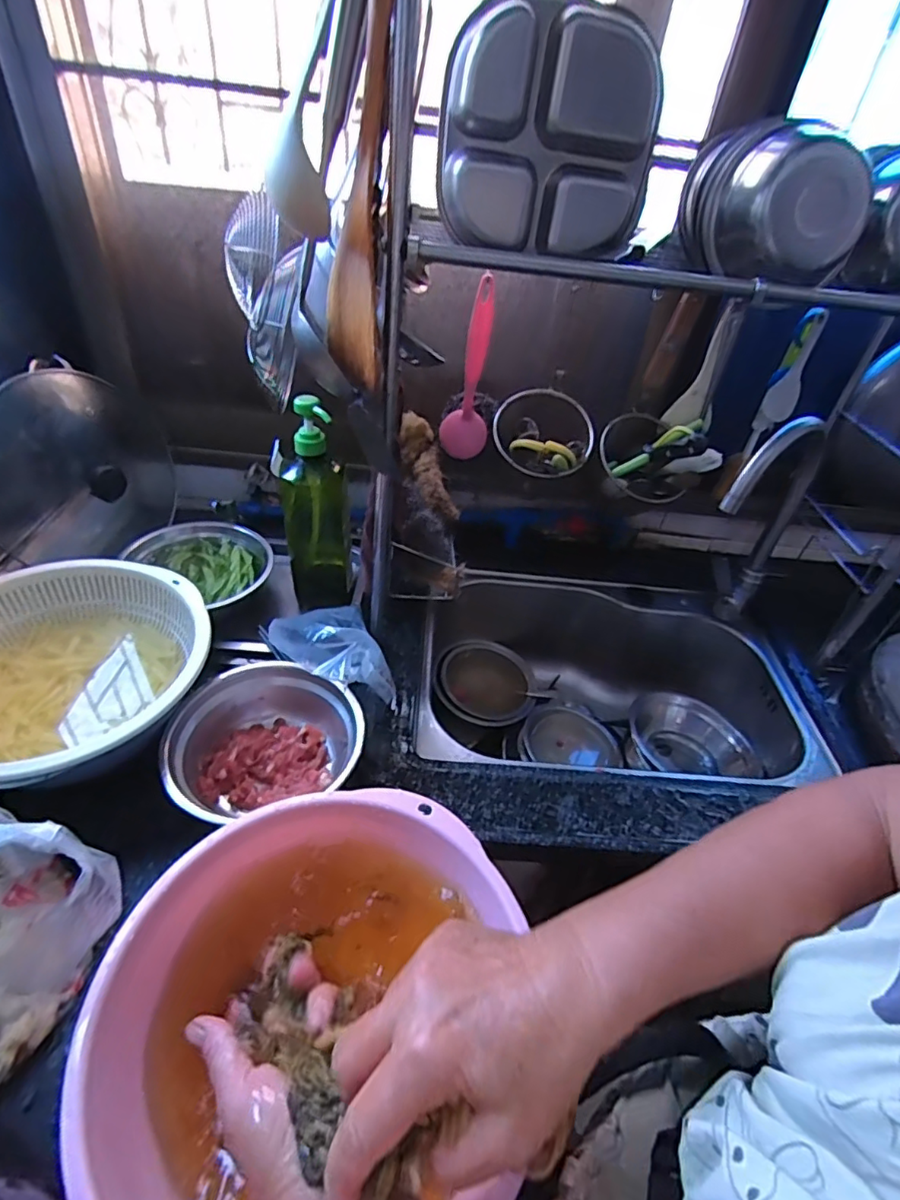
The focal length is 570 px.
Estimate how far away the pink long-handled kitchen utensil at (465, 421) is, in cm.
74.7
